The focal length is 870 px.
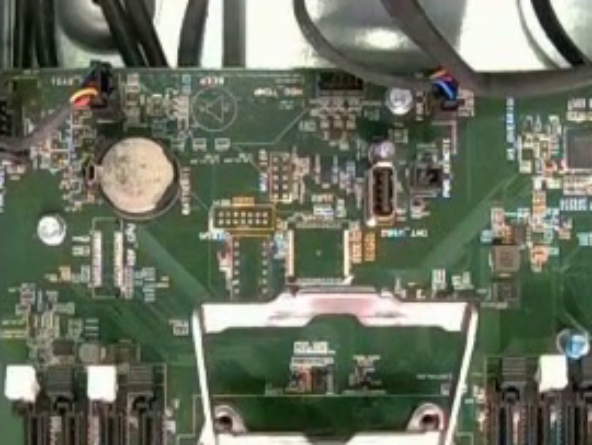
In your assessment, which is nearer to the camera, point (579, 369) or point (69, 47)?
point (579, 369)

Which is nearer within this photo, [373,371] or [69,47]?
[373,371]

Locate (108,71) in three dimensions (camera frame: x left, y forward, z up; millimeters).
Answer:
(48, 227, 38)

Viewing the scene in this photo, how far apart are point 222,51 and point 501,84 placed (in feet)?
0.266

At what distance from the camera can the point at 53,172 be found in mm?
239

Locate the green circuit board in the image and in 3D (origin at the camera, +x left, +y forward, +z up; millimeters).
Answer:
[275,194], at (6, 238, 7)

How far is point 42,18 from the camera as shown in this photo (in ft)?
0.843

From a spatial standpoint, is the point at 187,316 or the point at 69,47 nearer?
the point at 187,316

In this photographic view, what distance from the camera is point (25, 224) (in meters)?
0.238

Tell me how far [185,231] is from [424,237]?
6.5 cm

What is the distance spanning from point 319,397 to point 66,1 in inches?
5.36

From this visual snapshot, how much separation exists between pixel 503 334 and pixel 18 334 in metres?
0.132

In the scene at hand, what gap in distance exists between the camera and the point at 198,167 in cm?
23.9

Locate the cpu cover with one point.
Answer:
[334,312]

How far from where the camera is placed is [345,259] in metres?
0.237

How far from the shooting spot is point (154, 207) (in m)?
0.232

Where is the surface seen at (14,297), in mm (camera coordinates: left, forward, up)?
(76, 236, -20)

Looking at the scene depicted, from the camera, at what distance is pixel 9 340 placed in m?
0.235

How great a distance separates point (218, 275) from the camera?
23.6 centimetres
